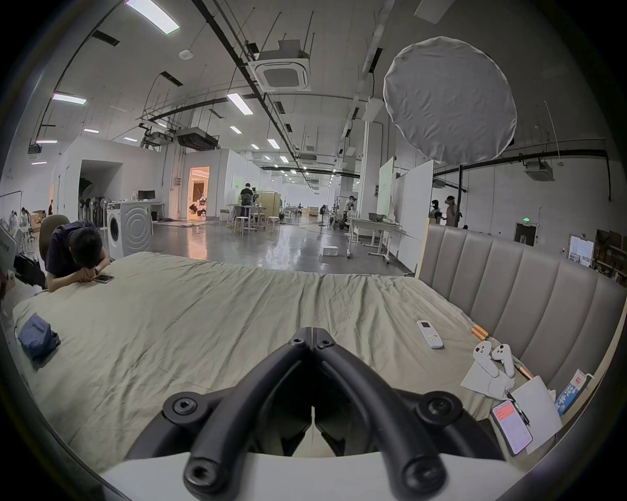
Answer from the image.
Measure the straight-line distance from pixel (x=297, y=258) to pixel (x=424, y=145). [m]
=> 2.526m
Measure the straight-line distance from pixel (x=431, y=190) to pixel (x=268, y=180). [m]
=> 6.407m
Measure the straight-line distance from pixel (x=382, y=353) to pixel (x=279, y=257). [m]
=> 2.830m
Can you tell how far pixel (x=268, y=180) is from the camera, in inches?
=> 281.1in
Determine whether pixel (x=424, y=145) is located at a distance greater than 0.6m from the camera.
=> yes
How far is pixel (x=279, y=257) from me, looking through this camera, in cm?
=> 314.5cm
